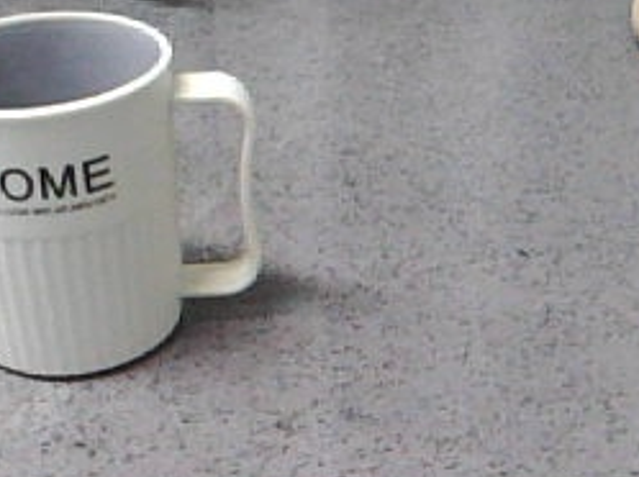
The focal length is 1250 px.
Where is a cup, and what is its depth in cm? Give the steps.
Position in the image: (14, 80)
Opposite edges: (55, 14), (144, 351)
Size in pixels = √((144 − 55)² + (351 − 14)²) = 349 px
Real size ≈ 11.1 cm
Distance from the camera = focal length × real size / size in pixels = 1250 × 11.1 / 349 = 39.8 cm
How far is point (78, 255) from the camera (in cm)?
37.2
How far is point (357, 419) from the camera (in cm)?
38.1
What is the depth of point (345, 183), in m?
0.503
